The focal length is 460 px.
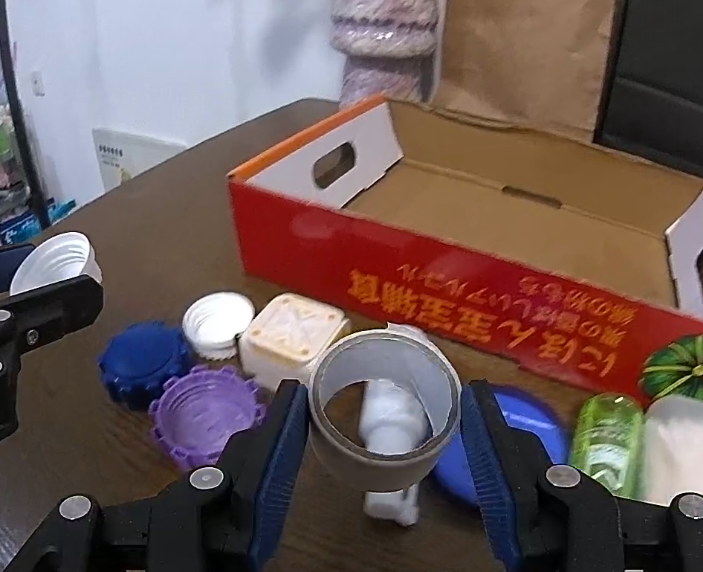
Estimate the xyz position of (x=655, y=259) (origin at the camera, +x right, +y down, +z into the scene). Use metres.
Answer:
(0.259, -0.021, 0.327)

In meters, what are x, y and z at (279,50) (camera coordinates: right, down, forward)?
(-0.124, -0.382, 0.668)

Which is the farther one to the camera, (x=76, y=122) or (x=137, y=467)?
(x=76, y=122)

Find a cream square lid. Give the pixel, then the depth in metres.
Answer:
(290, 337), 0.217 metres

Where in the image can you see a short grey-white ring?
(392, 464)

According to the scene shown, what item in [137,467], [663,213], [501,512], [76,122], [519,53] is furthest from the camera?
[76,122]

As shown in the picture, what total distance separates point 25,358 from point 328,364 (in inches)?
9.01

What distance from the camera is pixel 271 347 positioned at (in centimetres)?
21.1

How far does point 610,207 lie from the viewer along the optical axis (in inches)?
14.42

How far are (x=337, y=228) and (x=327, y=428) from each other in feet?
0.466

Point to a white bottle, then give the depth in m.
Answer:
(386, 422), 0.187 m

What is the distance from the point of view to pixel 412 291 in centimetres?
24.3

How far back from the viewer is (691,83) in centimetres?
32.1

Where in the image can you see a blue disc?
(545, 432)

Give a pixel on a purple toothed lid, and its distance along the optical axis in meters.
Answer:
(205, 411), 0.200 meters

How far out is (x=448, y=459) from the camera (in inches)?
7.18

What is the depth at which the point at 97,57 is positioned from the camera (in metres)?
0.908

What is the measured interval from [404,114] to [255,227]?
22.3 cm

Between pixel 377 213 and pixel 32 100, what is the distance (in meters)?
1.517

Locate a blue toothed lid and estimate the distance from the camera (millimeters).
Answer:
[143,354], 222 millimeters

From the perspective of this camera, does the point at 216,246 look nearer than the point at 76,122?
Yes

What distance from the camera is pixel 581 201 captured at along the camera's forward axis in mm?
379

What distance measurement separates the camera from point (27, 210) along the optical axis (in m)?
1.367
